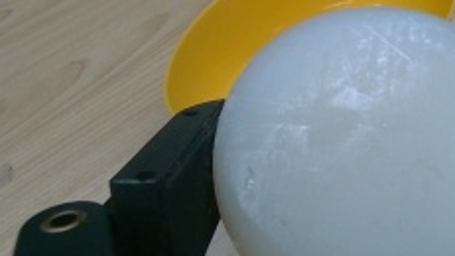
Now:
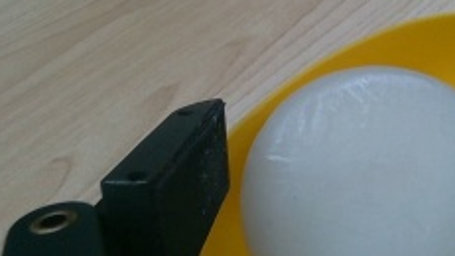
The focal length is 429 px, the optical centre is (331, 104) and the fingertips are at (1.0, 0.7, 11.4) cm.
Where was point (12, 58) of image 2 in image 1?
out of view
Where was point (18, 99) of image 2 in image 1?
[42, 23]
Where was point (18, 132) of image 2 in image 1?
[42, 45]
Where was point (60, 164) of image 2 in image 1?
[75, 65]
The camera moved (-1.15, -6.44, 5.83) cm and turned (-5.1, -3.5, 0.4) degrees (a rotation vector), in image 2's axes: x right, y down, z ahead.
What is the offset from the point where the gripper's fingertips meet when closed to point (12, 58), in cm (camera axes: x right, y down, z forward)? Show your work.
Match in image 1: out of view, so can't triangulate
Estimated depth ≈ 19.7 cm
Right of the camera ≈ -14.8 cm
Down from the camera ≈ -2.2 cm
Offset = (right, down, depth) - fingertips = (-14.8, -2.2, 19.7) - (1.0, 0.7, 11.4) = (-15.8, -2.9, 8.3) cm
Between the fingers? no
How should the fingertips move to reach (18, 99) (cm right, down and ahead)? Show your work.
Match in image 1: (42, 23)
Lens distortion: small
With the camera's turn undone = (42, 23) rotated by (5.1, 3.5, -0.4) degrees = (73, -11)
Disparity in y = -11 - 99 = -110 px
Pixels from centre = -11 - 104 = -115 px
Depth = (focal length × move down - pixels from centre × move ahead) / disparity = (429 × (-6.44) - (-115) × 5.83) / (-110) = (-2762.76 - (-670.45)) / (-110) = -2092.31 / (-110) = 19.0 cm
Right of the camera = (x - centre x) × depth / focal length = (18 - 331) × 19.0 / 429 = -13.9 cm
Down from the camera = (y - centre y) × depth / focal length = (99 - 104) × 19.0 / 429 = -0.2 cm
Offset = (right, down, depth) - fingertips = (-13.9, -0.2, 19.0) - (1.0, 0.7, 11.4) = (-14.9, -0.9, 7.6) cm
Between the fingers? no
